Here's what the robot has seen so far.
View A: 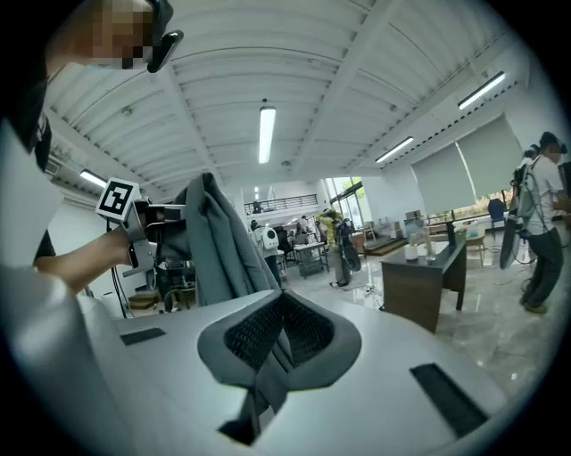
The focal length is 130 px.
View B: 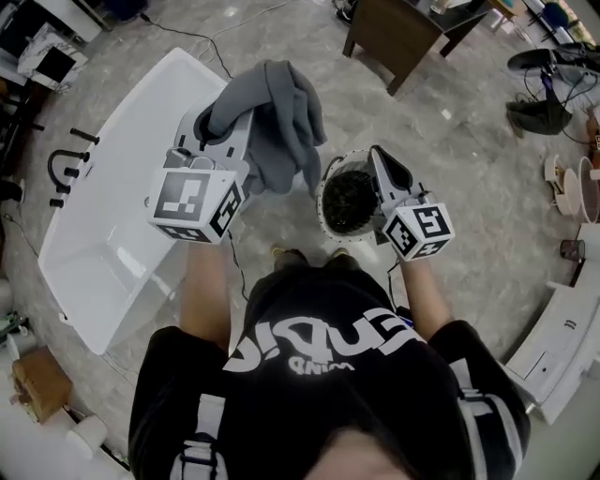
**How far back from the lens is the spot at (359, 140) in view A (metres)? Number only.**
2.60

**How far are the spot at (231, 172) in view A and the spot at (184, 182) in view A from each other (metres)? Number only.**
1.25

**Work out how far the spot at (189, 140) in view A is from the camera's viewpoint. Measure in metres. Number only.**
1.72

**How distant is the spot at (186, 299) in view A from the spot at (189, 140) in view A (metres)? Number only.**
3.33

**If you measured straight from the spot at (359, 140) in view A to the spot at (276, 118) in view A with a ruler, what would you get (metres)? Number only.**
2.08

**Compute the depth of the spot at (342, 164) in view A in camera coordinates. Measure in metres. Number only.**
3.74

